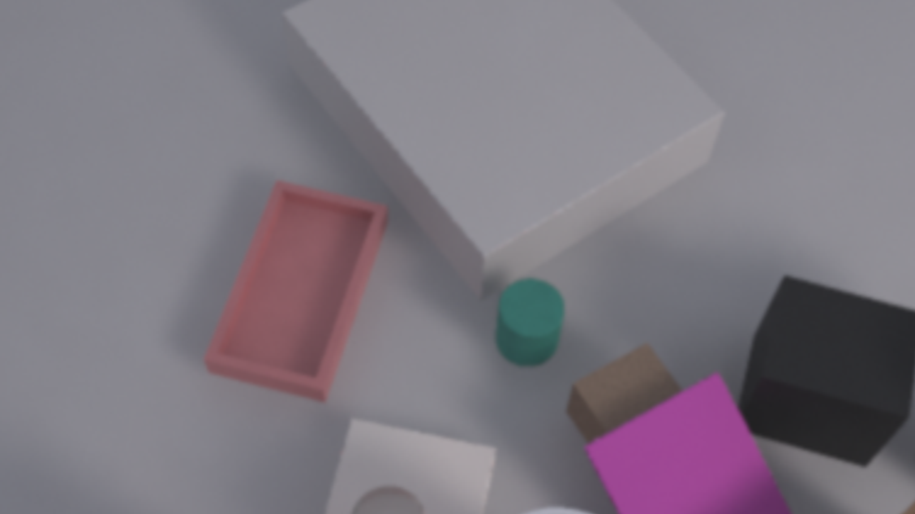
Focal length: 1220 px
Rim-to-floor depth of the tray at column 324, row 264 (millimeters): 12 mm
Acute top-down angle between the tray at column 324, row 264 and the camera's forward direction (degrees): 13 deg
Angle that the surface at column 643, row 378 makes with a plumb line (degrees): 90 deg
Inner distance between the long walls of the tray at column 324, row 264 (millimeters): 60 mm
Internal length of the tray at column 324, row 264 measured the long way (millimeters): 118 mm
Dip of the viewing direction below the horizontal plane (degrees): 59 deg
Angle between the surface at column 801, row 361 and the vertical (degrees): 90 deg
